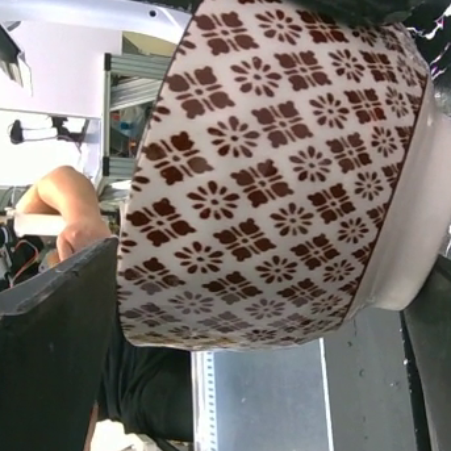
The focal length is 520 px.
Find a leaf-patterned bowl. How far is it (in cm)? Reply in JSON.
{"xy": [291, 112], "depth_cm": 9.6}
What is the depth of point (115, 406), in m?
1.115
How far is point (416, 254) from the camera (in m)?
0.117
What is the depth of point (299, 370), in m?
0.562
